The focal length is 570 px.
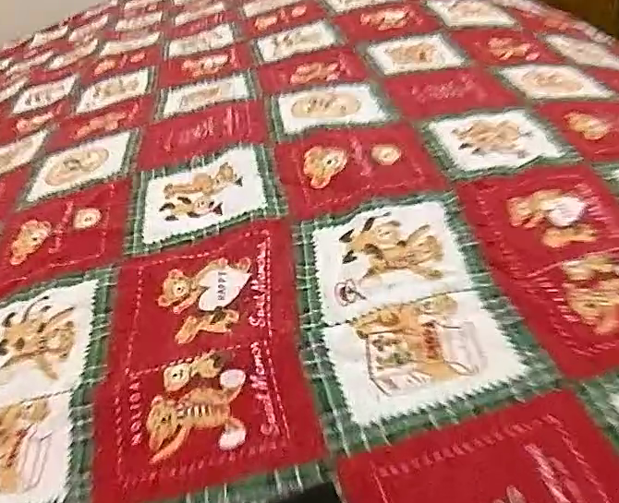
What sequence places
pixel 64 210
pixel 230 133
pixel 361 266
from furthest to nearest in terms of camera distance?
pixel 230 133
pixel 64 210
pixel 361 266

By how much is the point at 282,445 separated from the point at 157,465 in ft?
0.17

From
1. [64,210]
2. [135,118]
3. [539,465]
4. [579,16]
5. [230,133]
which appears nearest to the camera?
[539,465]

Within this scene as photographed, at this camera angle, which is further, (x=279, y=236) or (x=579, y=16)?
(x=579, y=16)

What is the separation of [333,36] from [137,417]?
459mm

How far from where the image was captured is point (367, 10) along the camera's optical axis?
2.037 ft

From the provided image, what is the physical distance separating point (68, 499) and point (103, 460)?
0.02 metres

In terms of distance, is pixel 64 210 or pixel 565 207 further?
pixel 64 210

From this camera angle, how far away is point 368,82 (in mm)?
461

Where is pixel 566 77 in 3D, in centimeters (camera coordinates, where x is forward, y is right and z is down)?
(45.7, 21.8, -16.9)

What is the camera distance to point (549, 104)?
41.0 cm

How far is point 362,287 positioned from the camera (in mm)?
269

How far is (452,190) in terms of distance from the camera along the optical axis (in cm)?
32.4

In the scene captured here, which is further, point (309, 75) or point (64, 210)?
point (309, 75)

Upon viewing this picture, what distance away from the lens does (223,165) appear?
37.7 cm

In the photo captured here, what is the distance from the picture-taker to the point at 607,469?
0.17 m

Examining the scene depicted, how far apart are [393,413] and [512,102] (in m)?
0.30

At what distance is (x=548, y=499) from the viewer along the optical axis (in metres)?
0.16

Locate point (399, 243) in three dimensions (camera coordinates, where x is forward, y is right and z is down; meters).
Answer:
(0.291, 0.046, -0.005)

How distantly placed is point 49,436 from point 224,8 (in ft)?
2.30

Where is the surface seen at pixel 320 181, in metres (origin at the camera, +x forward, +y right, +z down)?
(0.348, 0.006, -0.043)

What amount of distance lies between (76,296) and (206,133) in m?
0.18

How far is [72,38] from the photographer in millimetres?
882
